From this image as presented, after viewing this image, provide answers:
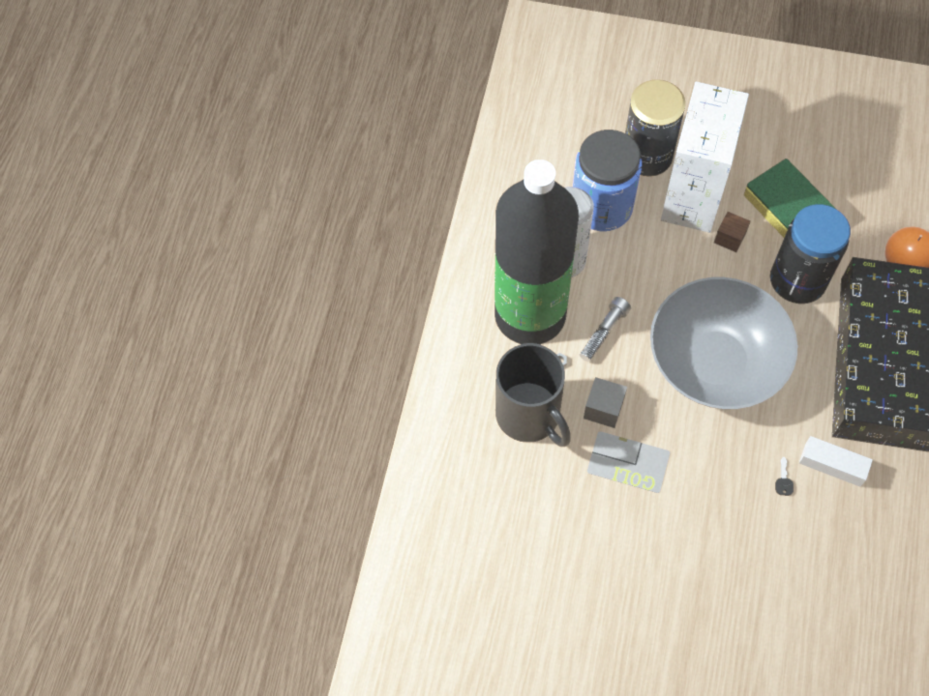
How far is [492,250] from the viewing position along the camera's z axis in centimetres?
160.3

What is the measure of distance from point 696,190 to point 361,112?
1261 mm

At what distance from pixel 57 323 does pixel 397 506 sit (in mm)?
1241

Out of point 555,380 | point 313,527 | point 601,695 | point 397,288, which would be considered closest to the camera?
point 601,695

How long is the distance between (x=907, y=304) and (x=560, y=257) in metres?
0.436

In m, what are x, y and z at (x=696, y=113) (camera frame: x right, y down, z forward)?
(0.270, -0.273, 1.498)

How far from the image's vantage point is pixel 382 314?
2458 millimetres

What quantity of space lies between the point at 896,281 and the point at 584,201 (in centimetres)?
38.3

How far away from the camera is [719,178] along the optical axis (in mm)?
1499

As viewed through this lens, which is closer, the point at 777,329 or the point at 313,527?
the point at 777,329

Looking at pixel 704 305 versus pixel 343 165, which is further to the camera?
pixel 343 165

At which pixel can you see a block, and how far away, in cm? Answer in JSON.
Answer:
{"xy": [835, 461], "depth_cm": 145.3}

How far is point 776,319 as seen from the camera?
1.516 metres

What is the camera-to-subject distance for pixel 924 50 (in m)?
2.703

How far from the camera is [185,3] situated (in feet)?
9.144

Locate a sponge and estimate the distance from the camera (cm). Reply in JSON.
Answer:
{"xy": [782, 194], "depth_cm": 159.9}

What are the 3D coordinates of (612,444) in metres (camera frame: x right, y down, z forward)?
(0.171, 0.111, 1.490)

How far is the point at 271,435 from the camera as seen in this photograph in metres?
2.357

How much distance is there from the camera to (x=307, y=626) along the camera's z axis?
2.206m
